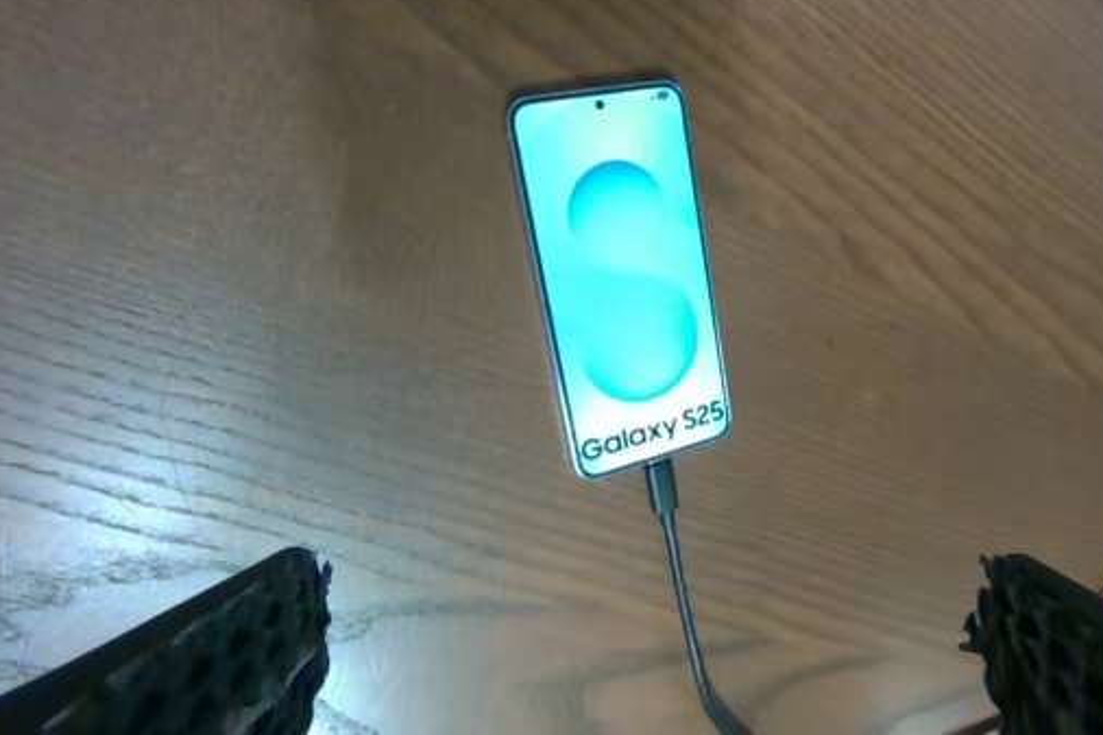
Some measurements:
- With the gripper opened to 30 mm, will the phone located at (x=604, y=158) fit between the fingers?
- Nope.
